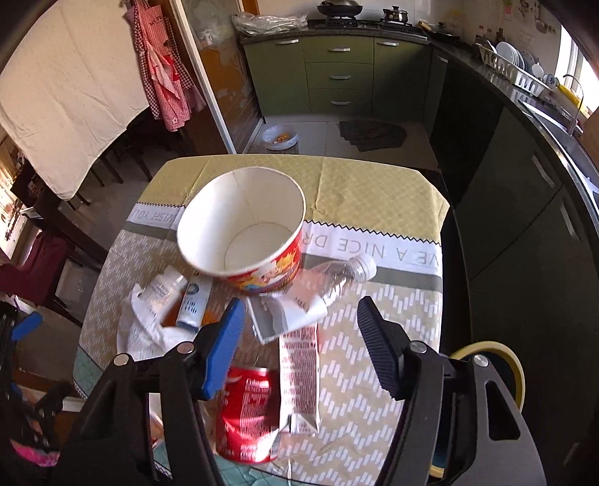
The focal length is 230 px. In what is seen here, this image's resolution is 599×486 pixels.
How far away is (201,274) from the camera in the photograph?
27.9 centimetres

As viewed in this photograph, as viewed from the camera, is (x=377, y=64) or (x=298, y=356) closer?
(x=298, y=356)

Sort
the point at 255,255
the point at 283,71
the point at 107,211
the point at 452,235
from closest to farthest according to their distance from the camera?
the point at 255,255, the point at 452,235, the point at 283,71, the point at 107,211

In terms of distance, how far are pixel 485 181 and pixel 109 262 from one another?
1253mm

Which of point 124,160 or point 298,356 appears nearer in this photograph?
point 298,356

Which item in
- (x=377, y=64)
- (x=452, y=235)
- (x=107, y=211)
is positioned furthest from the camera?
(x=107, y=211)

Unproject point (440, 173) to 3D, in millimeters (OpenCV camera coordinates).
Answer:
(931, -478, 1242)

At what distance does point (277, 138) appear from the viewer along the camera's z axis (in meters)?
1.380

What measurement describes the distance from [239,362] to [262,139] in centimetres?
133.6

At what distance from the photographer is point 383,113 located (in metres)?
1.484

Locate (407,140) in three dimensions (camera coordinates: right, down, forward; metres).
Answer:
(0.825, -0.802, 1.457)

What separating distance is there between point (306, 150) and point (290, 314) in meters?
1.519

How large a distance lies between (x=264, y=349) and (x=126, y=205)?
202.9cm

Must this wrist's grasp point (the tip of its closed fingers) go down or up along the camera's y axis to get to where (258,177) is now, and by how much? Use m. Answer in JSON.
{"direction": "up", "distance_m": 0.117}

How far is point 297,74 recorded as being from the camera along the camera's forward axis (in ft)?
4.280

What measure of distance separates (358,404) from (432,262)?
8.03 inches

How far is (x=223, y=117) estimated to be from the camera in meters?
1.181

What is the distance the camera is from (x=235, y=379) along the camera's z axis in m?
0.186

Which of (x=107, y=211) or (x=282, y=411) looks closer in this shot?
(x=282, y=411)

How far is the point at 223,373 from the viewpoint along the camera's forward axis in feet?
0.251

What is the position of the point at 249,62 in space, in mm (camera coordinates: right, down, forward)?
(-342, -1317, 1227)

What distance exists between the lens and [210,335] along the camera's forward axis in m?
0.083

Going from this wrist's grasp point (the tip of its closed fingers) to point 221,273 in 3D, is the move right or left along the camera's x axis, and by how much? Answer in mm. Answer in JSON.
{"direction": "left", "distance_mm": 66}

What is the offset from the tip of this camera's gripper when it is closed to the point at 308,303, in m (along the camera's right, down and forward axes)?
(0.009, 0.015, 0.077)

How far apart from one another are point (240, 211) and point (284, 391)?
22.1 centimetres

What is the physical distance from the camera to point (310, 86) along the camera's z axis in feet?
4.540

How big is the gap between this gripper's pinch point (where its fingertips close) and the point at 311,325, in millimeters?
92
